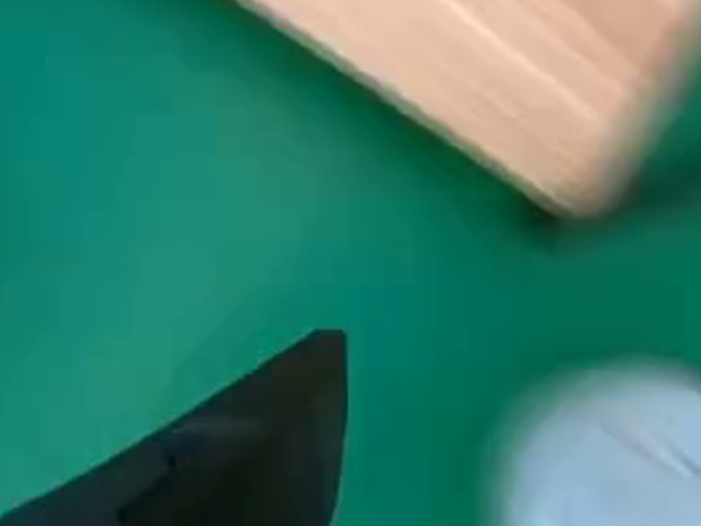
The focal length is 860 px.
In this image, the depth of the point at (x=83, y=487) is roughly 6.9 cm.
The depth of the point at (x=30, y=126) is 26.8 cm.
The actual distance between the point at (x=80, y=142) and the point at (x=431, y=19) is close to 11.4 cm.
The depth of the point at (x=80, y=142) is 26.9 cm.
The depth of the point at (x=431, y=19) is 23.1 cm.
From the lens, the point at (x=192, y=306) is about 27.0 cm away.
